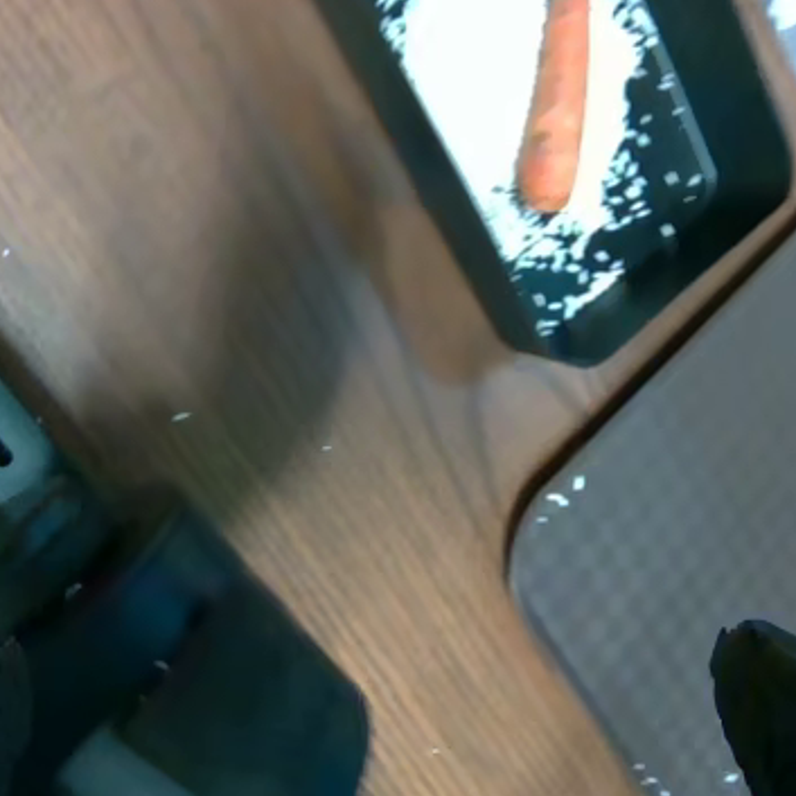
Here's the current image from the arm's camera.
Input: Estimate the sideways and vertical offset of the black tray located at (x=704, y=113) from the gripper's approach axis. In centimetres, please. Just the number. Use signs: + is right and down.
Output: [17.5, -4.2]
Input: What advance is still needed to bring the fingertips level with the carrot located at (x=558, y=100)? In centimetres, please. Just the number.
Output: 27.3
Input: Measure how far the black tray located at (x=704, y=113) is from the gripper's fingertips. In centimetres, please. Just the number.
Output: 38.2
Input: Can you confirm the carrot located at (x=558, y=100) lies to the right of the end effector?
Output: yes
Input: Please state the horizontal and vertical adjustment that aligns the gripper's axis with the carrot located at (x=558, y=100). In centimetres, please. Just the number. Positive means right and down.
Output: [8.3, -5.2]
